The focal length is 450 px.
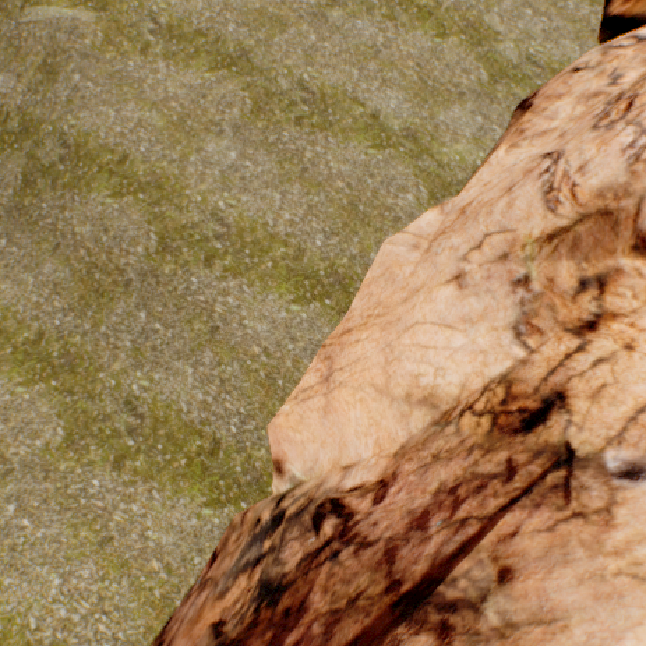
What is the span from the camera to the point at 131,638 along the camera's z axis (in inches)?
218

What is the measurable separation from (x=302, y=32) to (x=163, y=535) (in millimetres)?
9029

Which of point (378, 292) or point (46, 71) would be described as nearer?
point (378, 292)

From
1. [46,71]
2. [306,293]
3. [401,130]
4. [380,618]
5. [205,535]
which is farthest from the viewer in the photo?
[46,71]

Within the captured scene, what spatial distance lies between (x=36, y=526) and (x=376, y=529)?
467 cm

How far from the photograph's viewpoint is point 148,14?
361 inches

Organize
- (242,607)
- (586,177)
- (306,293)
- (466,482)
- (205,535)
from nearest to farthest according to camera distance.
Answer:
1. (466,482)
2. (242,607)
3. (586,177)
4. (205,535)
5. (306,293)

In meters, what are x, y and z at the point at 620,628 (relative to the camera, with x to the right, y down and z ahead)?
(1.36, 1.40, 1.90)

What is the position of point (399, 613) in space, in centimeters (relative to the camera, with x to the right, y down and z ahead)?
(49, 185, 273)

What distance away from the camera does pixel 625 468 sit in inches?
116

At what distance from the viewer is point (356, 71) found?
8.42 metres

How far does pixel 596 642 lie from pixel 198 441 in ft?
18.1

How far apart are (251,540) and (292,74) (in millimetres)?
7808

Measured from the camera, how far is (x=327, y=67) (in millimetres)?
8484

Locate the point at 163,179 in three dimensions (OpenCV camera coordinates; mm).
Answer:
(-2597, -2361, 7691)

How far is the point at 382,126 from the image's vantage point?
312 inches

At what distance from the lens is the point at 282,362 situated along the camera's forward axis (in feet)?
21.7

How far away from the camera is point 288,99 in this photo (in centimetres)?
821

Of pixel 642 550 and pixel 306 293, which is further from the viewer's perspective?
pixel 306 293

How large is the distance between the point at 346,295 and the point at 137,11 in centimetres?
723

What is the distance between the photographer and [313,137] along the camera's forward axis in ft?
25.8

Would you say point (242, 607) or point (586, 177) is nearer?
point (242, 607)

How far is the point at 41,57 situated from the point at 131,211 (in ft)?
14.5
